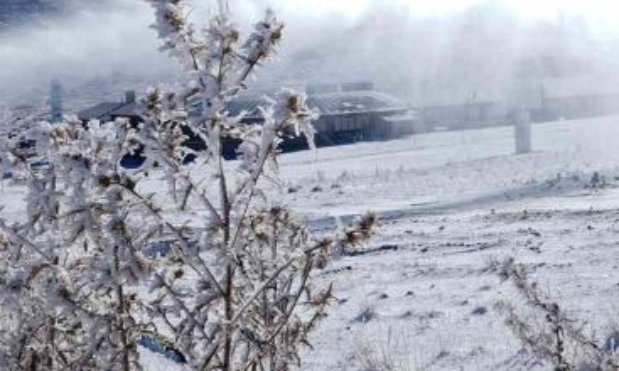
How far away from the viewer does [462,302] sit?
590cm

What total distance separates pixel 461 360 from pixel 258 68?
2.90 meters

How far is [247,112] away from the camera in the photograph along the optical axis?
2033 mm

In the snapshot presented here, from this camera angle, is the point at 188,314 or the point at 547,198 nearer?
the point at 188,314

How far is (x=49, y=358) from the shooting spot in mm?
2025

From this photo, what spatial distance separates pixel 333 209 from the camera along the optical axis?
45.0 feet

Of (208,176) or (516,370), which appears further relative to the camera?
(516,370)

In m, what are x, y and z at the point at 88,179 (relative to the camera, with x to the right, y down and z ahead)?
(-0.47, -0.01, 1.88)

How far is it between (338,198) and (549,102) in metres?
45.7

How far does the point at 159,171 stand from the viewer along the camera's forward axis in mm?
2106

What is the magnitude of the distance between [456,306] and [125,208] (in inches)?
165

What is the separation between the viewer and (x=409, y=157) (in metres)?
28.5

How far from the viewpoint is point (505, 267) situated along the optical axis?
319cm

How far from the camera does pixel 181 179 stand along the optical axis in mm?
1982

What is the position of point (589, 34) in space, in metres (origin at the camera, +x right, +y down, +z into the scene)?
(23.81, -13.07, 80.18)

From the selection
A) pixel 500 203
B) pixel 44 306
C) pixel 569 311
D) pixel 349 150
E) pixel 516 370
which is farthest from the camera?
pixel 349 150

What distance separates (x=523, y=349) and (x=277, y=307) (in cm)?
247

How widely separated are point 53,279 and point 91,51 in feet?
159

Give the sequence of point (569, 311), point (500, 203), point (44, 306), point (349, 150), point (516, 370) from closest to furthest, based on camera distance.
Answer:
point (44, 306) → point (516, 370) → point (569, 311) → point (500, 203) → point (349, 150)

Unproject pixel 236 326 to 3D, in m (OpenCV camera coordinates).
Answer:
(-0.16, 0.30, 1.91)

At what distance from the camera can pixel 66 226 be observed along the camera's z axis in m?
1.96

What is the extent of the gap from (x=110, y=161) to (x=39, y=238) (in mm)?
362

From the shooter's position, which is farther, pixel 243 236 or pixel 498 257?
pixel 498 257
